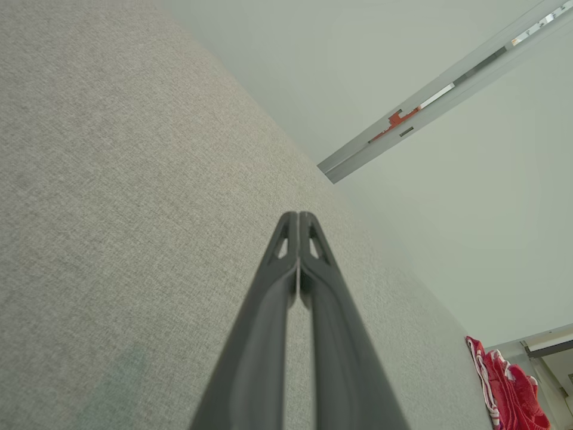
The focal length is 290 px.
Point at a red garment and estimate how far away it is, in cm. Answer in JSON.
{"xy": [510, 387], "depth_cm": 51.3}
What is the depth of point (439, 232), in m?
0.860
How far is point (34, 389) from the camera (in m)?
0.125
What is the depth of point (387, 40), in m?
0.612
